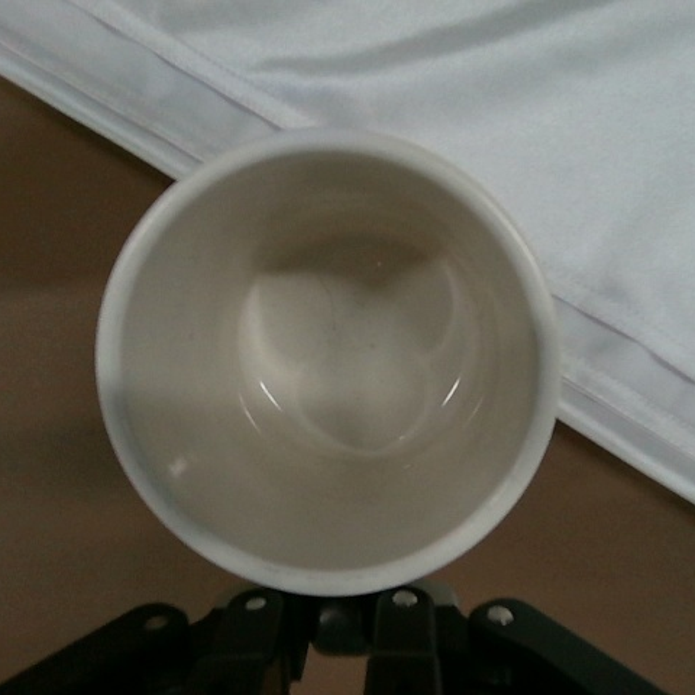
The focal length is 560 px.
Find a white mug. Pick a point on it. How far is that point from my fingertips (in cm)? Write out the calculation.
Where the fingertips would meet: at (344, 553), depth ~ 16.4 cm
White mug: at (327, 364), depth ~ 19.3 cm
Ahead = object depth - fingertip depth = 19.3 - 16.4 = 2.9 cm
Right of the fingertips ~ -0.8 cm
Down from the fingertips ~ -5.5 cm
Total distance = sqrt(ahead**2 + right**2 + down**2) = sqrt(2.9**2 + (-0.8)**2 + (-5.5)**2) = 6.3 cm
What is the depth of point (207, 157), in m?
0.22
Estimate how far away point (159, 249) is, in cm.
11.9
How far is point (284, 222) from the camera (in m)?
0.16
